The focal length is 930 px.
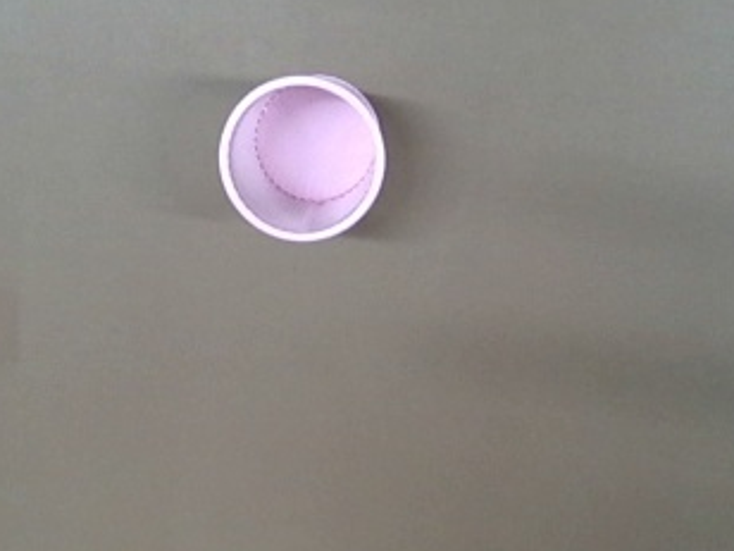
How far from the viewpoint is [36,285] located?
24.71 inches

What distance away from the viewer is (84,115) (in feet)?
1.963

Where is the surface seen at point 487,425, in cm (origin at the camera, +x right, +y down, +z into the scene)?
(8.3, 10.4, 64.1)

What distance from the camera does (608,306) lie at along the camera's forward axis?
618 millimetres

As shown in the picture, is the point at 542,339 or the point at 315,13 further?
the point at 542,339

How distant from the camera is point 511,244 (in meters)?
0.610

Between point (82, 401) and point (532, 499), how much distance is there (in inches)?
12.86

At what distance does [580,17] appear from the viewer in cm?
57.4

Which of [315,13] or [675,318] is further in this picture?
[675,318]

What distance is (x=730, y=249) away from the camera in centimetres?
60.6

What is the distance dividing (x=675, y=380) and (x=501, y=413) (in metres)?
0.119

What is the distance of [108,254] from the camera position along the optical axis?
0.621 m

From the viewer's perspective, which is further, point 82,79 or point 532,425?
point 532,425

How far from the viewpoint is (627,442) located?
25.23 inches

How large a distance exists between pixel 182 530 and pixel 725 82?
480mm

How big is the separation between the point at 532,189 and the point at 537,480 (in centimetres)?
20.6

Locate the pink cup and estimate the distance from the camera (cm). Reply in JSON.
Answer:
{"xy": [303, 158], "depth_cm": 59.5}

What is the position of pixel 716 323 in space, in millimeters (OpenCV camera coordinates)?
(231, 32, 618)
